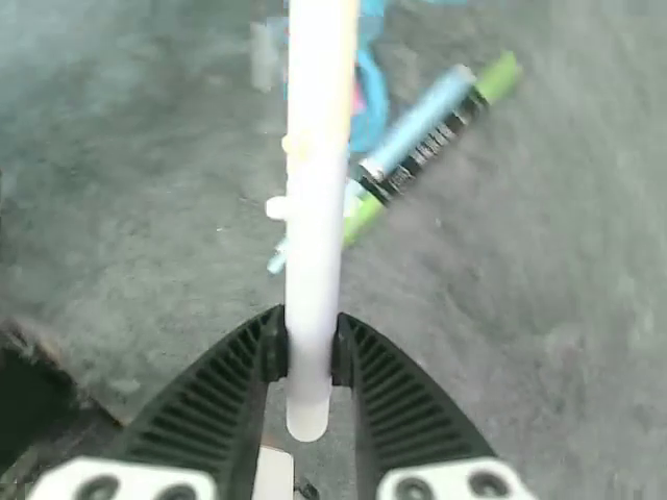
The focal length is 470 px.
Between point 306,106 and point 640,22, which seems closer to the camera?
point 306,106

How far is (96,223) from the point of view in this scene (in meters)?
0.235

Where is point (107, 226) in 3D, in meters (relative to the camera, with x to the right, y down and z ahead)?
(-0.117, -0.012, 0.236)

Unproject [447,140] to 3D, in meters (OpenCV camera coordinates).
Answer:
(0.055, -0.058, 0.246)

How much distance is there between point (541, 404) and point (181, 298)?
8.29 inches

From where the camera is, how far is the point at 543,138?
251mm

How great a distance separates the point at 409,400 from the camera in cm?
9.6

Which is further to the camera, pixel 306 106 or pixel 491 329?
pixel 491 329

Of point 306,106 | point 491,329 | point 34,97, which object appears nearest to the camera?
point 306,106

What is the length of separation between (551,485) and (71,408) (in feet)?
0.898

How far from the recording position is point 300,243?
10.9 centimetres

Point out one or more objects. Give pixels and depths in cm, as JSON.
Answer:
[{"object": "light-blue pen", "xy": [421, 119], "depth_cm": 23.7}, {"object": "desk", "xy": [542, 261], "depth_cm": 26.1}, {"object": "white pen", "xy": [316, 189], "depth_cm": 10.3}, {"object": "green pen", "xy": [499, 74], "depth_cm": 23.9}]

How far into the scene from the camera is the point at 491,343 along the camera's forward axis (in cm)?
26.4

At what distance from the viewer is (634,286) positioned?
26.8 cm

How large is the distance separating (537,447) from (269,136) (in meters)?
0.233

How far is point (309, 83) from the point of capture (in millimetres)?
93

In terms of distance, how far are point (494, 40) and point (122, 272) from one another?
224 millimetres

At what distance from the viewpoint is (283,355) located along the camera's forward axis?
0.122 m
